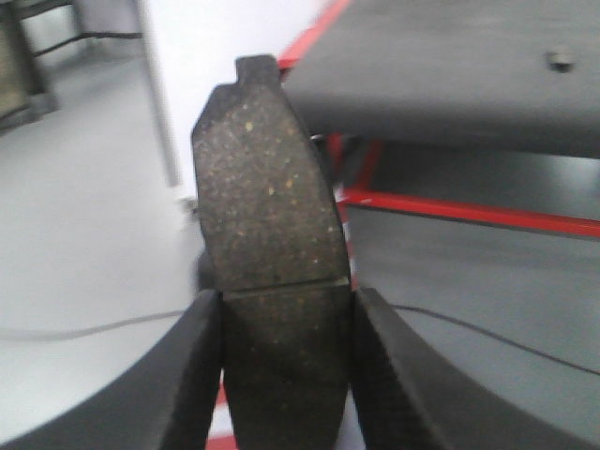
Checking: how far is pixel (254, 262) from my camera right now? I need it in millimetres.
113 millimetres
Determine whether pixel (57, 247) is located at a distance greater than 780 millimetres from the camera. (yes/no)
yes
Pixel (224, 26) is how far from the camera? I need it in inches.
53.9 inches
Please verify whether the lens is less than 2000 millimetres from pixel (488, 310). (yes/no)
yes
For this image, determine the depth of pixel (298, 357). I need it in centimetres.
11.3 centimetres
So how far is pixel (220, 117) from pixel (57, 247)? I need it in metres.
1.848 metres
